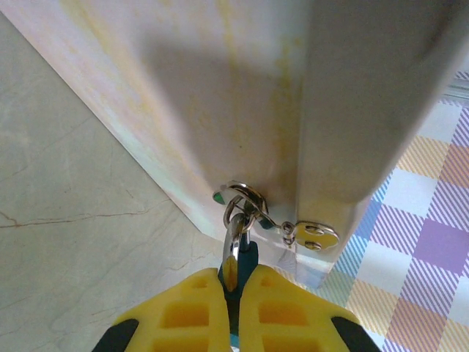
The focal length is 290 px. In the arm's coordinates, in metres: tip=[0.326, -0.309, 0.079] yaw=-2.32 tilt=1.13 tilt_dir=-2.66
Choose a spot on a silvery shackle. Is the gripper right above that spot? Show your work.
Silvery shackle: pixel (234, 236)
Going straight down, the gripper lands at: (98, 222)
Offset right in the image: about 0.006 m
Offset up in the image: about 0.017 m (as if seen from straight overhead; perspective puts the point's pixel below the landing spot)
Image right, in the arm's axes = (cos(yaw), sin(yaw)) = (cos(-2.32), sin(-2.32)) = (-0.681, -0.732)
Image up, in the arm's axes = (-sin(yaw), cos(yaw)) = (0.732, -0.681)
Move = offset right * image right + offset up * image up = 0.006 * (-0.681, -0.732) + 0.017 * (0.732, -0.681) = (0.008, -0.016) m
New position = tip + move = (0.326, -0.309) + (0.008, -0.016) = (0.334, -0.325) m
Length of the move = sqrt(0.008^2 + (-0.016)^2) = 0.018 m
Lined up (within 0.02 m)? 0.018 < 0.02, so yes
